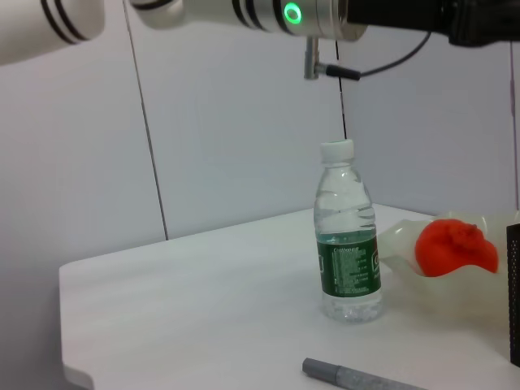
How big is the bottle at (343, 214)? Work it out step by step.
Actual span ≈ 17.5 cm
Edges: (337, 142), (353, 322)
Span in the image = √((353 − 337)² + (322 − 142)²) = 181 px
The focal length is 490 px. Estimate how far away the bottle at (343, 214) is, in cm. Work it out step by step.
Depth = focal length × actual span / span in the image = 490 × 17.5 / 181 = 47.4 cm
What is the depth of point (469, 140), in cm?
74.9
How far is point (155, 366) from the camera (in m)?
0.454
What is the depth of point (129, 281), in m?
0.707
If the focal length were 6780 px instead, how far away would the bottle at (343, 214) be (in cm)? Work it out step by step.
Depth = focal length × actual span / span in the image = 6780 × 17.5 / 181 = 655.5 cm
